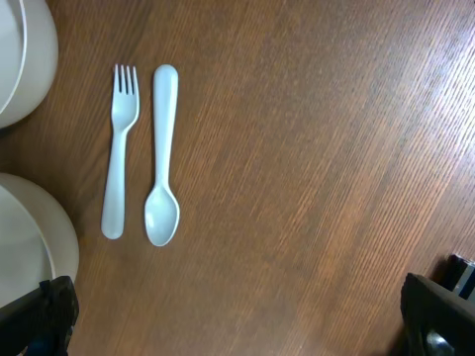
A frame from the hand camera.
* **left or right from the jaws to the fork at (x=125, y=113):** left
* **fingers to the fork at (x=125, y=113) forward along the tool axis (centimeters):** 21.5
